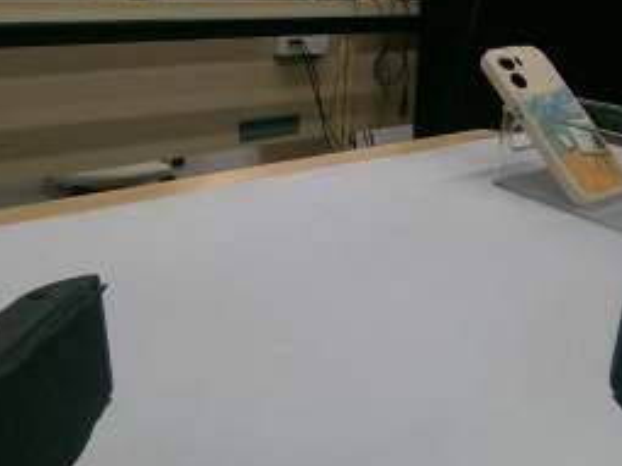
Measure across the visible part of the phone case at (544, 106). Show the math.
Physical span ~ 16.6 cm
Edges: (505, 48), (605, 195)
Span in the image = sqrt((605 - 505)**2 + (195 - 48)**2) = 178 px
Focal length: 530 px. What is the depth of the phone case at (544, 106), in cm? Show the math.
Depth = focal length * physical span / span in the image = 530 * 16.6 / 178 = 49.4 cm
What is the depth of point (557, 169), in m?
0.444
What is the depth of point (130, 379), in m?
0.252
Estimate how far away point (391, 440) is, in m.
0.220
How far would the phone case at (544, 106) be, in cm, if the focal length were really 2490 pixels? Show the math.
Depth = focal length * physical span / span in the image = 2490 * 16.6 / 178 = 232.2 cm
